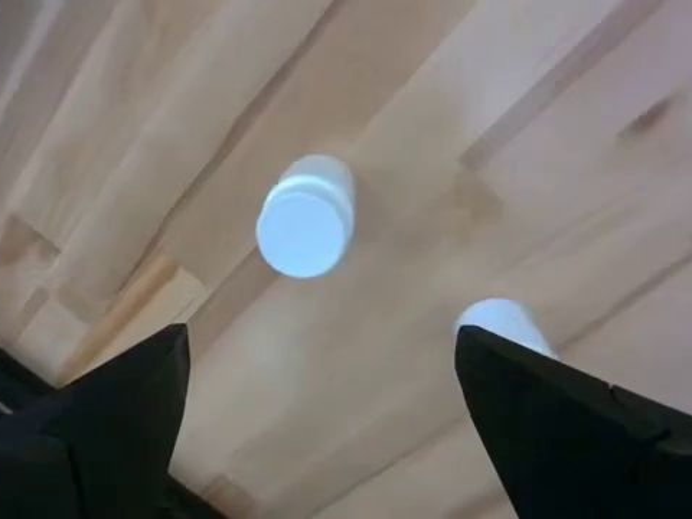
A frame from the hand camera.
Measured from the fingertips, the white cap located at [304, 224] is 80 millimetres away.
